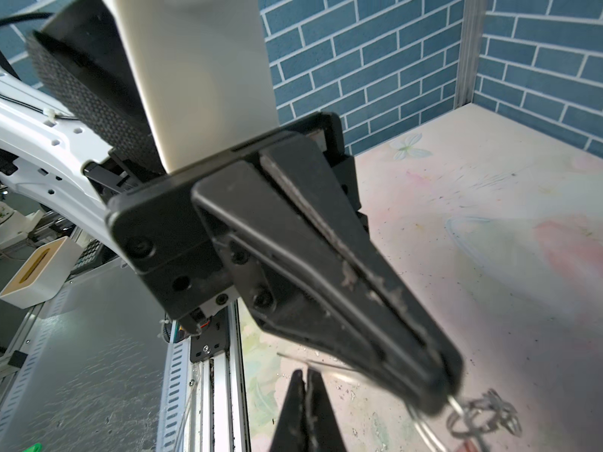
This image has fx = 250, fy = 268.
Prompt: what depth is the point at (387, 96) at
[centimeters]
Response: about 68.3 centimeters

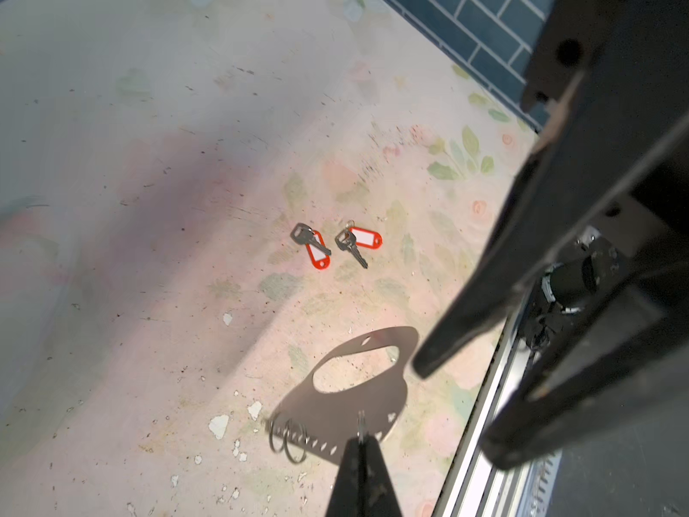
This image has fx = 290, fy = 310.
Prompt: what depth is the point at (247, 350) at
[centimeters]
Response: about 31.2 centimeters

